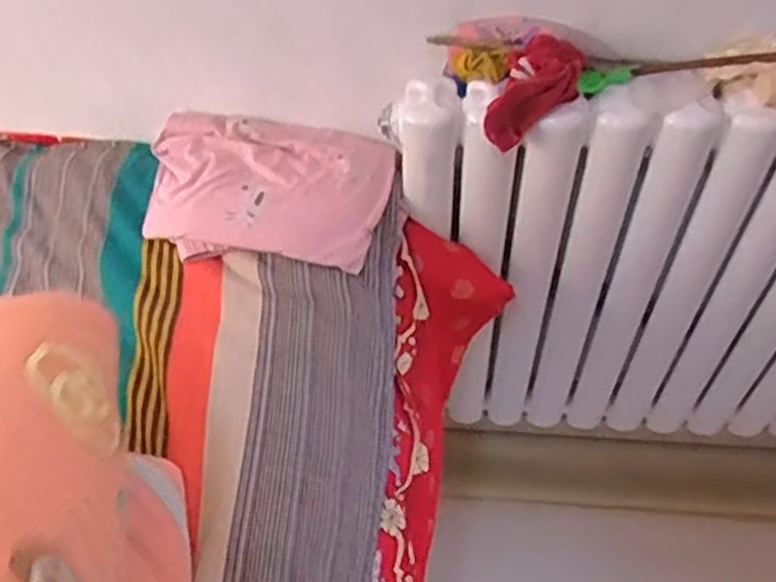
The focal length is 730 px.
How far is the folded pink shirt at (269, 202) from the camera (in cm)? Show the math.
Endpoints: (155, 178), (389, 200)
True size ≈ 27.5 cm
Size in the image = √((389 - 155)² + (200 - 178)²) = 235 px
Depth = focal length · true size / size in the image = 730 · 27.5 / 235 = 85.4 cm
